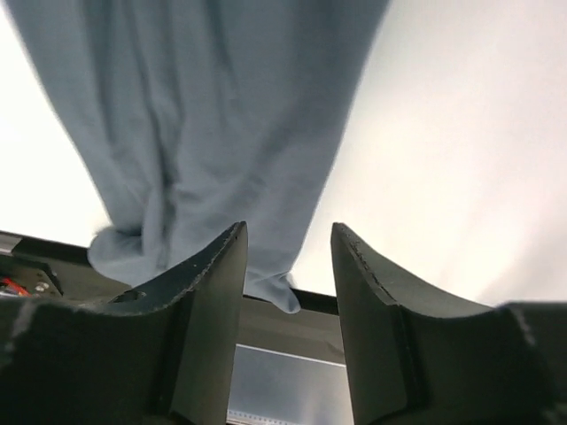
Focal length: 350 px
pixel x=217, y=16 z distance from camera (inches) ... 7.2
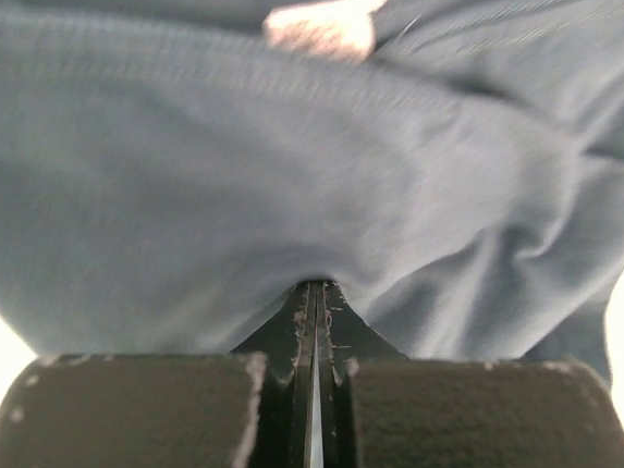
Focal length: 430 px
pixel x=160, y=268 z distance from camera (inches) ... 5.0
